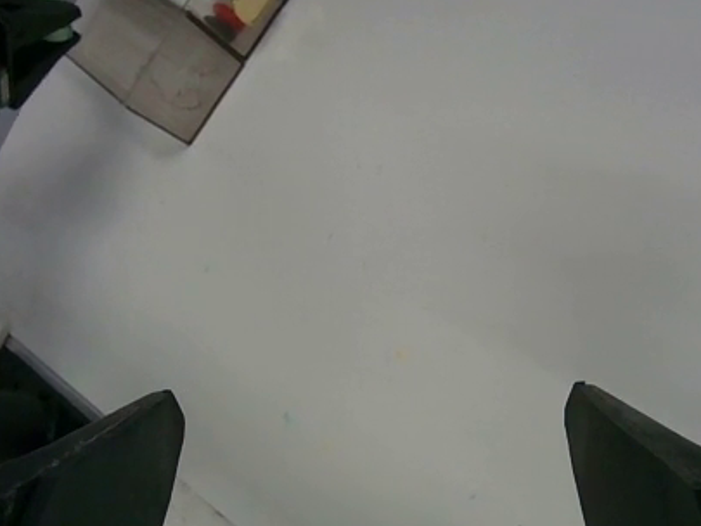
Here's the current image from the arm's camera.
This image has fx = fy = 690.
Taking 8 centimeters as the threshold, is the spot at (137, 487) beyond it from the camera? yes
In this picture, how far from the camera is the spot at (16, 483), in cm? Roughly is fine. 9
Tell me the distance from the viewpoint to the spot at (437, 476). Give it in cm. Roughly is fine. 36
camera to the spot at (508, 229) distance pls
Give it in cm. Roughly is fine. 38
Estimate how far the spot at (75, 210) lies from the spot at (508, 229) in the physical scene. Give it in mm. 386
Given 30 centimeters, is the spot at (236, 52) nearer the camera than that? no
